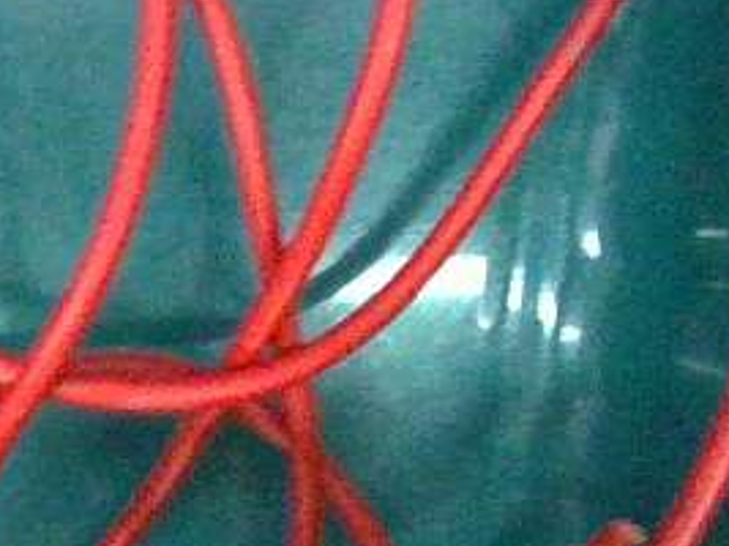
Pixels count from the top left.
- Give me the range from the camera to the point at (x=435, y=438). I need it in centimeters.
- 12.4 centimeters.
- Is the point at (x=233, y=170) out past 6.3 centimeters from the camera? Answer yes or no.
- Yes.
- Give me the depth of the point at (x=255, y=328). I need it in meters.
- 0.103 meters.
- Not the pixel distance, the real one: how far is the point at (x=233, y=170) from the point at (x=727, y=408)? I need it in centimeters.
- 5.4 centimeters.
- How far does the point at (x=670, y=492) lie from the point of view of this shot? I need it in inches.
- 4.5 inches.
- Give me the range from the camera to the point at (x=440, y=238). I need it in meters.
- 0.110 meters.
